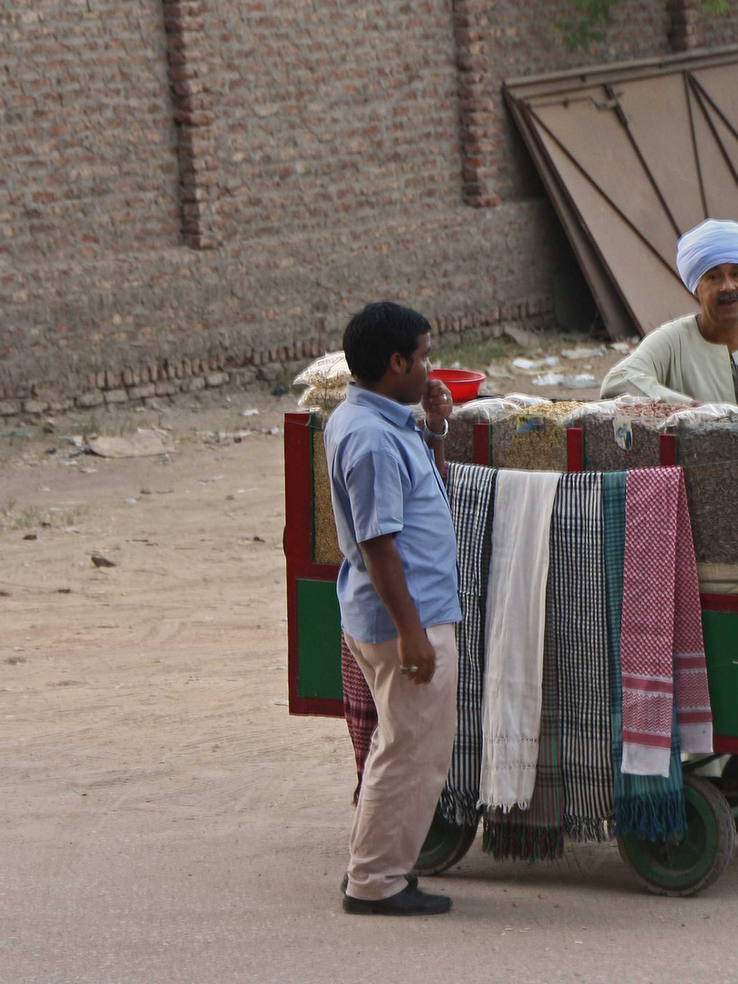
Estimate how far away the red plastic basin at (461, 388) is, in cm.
913.3
